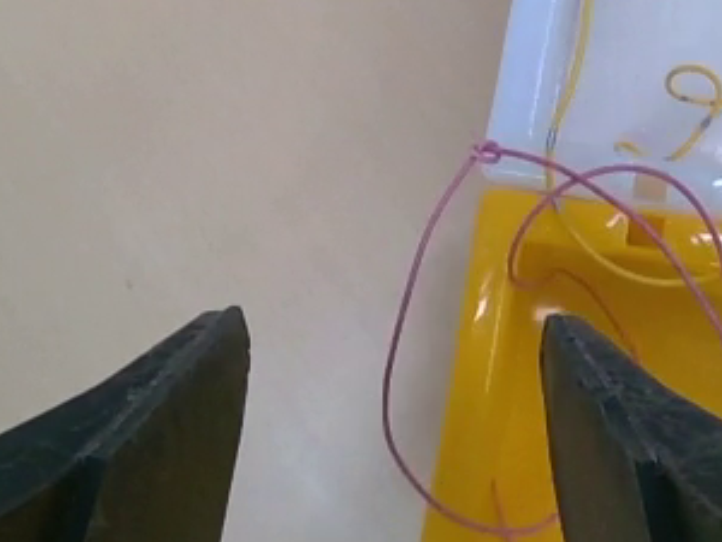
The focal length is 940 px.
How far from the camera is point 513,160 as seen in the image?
198 mm

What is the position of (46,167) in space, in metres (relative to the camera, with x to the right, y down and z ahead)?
(-0.099, -0.033, 0.305)

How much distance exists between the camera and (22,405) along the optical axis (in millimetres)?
304

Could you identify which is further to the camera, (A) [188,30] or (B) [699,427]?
(A) [188,30]

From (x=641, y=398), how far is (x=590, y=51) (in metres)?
0.186

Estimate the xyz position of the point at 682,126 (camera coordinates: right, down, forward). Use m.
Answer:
(0.092, -0.041, 0.262)

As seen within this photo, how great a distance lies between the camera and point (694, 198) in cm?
18.8

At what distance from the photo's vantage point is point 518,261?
0.668ft

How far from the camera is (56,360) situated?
0.302 metres

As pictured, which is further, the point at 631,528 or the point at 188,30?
the point at 188,30

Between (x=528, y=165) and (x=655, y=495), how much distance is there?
0.124 metres

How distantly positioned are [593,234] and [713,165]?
0.285 feet

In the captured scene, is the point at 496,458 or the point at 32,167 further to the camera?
the point at 32,167

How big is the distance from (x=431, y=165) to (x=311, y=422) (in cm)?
8.4

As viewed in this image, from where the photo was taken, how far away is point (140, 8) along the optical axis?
300mm

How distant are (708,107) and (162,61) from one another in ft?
0.547

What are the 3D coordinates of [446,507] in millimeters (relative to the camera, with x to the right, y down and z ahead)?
(18, 50, 201)

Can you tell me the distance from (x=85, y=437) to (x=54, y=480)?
0.040 ft

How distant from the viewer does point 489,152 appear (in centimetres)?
20.1

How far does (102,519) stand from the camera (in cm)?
9.2

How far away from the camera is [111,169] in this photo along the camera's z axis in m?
0.300

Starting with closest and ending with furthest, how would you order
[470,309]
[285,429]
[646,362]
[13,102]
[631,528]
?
[631,528] → [470,309] → [646,362] → [285,429] → [13,102]

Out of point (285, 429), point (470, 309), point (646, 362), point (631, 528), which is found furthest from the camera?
point (285, 429)
